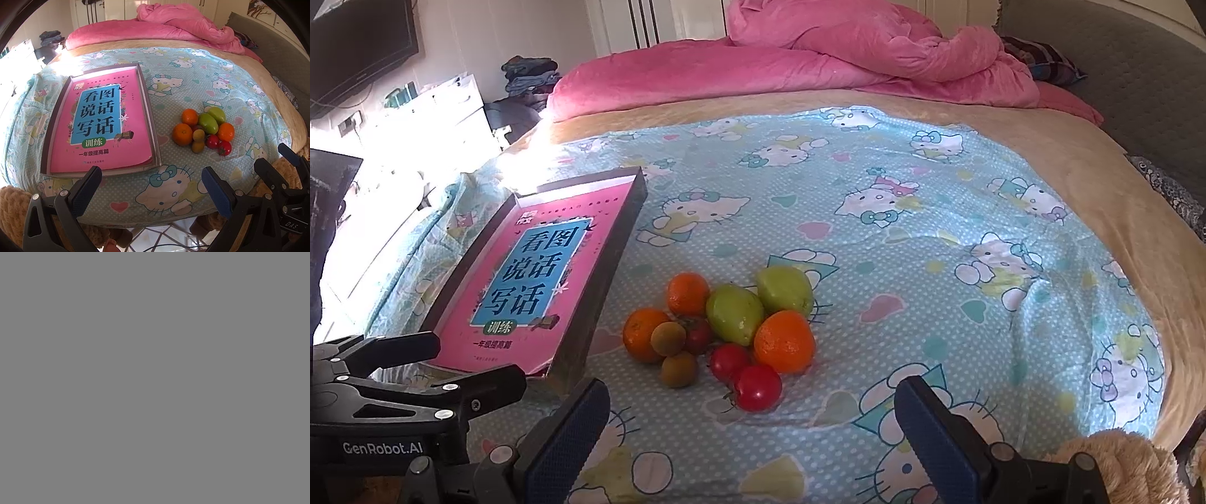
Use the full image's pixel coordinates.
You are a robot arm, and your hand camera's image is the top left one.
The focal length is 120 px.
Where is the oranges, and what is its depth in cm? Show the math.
Position in the image: (182, 133)
Opposite edges: (181, 146), (182, 123)
Apparent span = sqrt((182 - 181)^2 + (146 - 123)^2) = 23 px
Actual span: about 4.3 cm
Depth = focal length * actual span / apparent span = 120 * 4.3 / 23 = 22.4 cm
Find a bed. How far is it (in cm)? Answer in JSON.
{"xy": [193, 87], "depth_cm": 32.1}
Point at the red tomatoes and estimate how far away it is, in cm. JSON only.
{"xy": [225, 148], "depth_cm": 20.1}
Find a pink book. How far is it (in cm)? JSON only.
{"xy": [98, 124], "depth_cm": 22.7}
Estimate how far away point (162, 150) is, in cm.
22.1
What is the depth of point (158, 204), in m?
0.174
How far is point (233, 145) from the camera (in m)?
0.227
